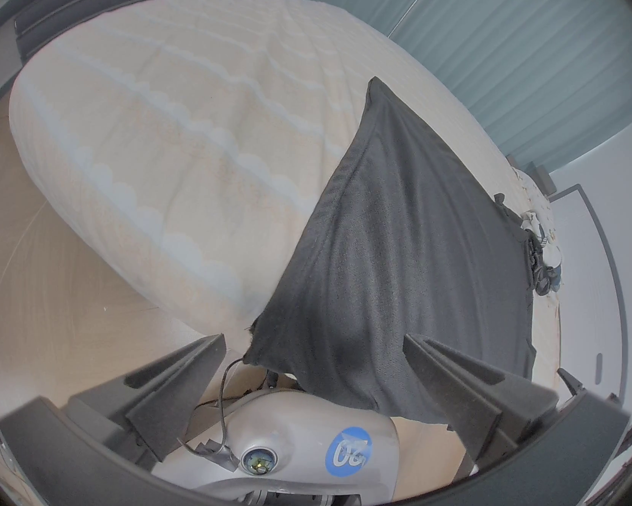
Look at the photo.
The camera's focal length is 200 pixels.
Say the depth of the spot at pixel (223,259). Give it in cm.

Maybe 10.9 cm.

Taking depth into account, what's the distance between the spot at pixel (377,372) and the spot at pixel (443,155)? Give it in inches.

Approximately 13.4 in.

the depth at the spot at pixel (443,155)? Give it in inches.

That's 11.0 in.

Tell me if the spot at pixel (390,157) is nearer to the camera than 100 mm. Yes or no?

No

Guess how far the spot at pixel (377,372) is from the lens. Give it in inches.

Somewhere near 5.1 in.

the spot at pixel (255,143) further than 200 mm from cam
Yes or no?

No

